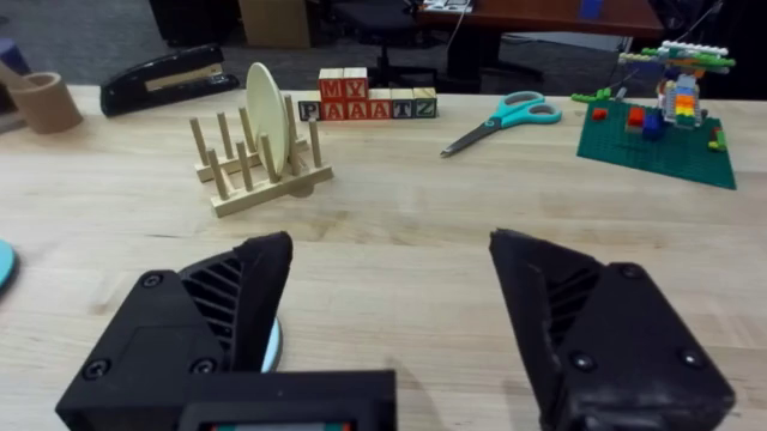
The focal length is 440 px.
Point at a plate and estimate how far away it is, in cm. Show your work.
Position in the image: (267, 115)
Edges: (255, 62), (280, 173)
Size in pixels = √((280 - 255)² + (173 - 62)²) = 114 px
Real size ≈ 11.1 cm
Depth = focal length · real size / size in pixels = 440 · 11.1 / 114 = 42.8 cm
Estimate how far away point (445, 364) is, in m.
0.311
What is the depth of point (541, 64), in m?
2.719
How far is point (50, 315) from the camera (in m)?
0.344
